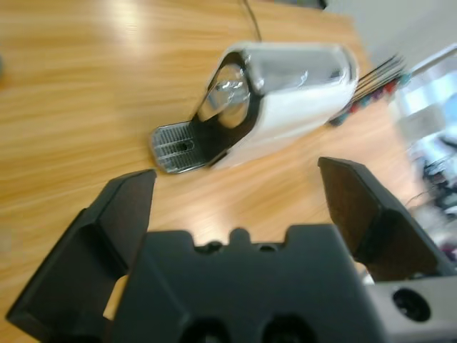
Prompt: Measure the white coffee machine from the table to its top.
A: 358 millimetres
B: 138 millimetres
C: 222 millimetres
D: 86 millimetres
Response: C

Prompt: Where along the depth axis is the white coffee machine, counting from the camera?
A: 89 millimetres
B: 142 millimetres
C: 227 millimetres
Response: C

